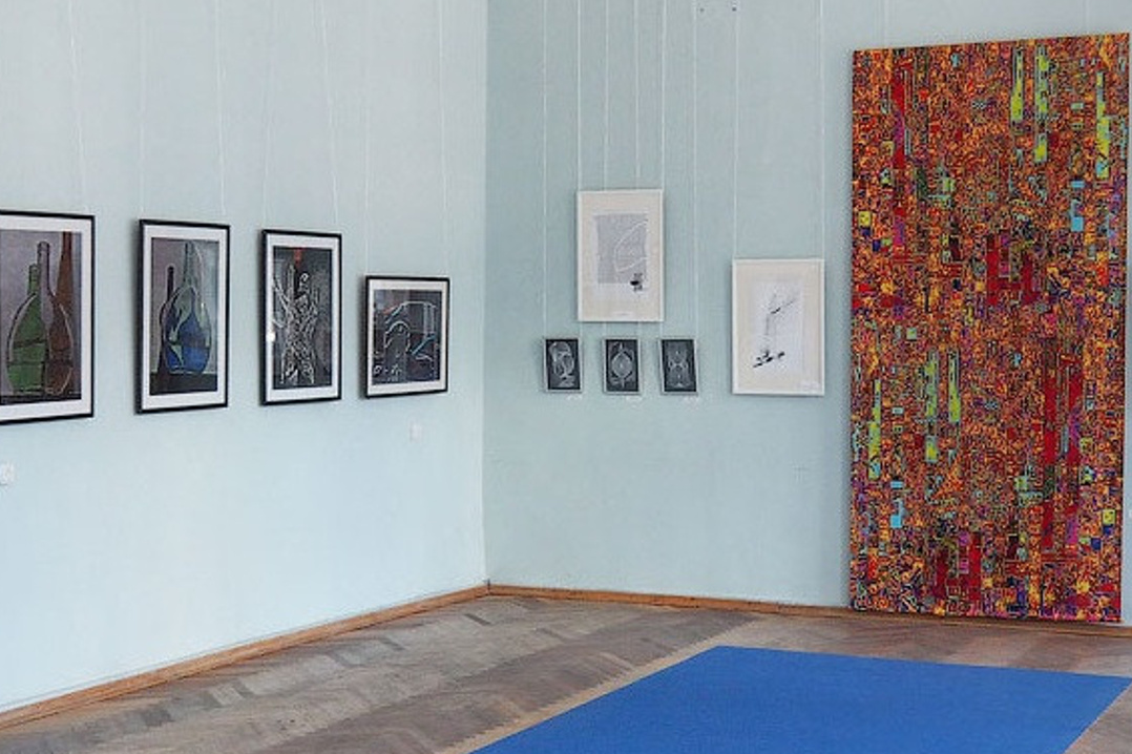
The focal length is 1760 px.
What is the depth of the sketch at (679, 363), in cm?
949.9
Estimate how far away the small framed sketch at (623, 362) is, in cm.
964.0
